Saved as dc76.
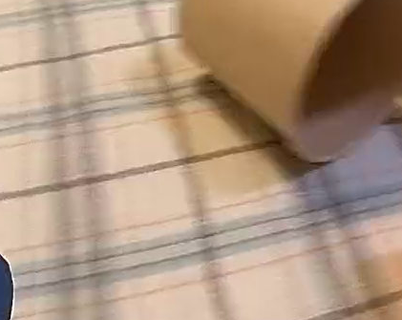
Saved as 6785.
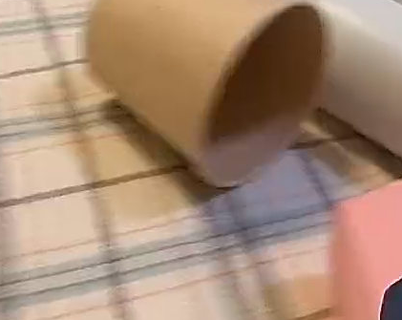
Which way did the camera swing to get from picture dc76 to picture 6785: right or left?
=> Right
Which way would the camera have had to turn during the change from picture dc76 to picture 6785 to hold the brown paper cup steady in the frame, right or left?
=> Left
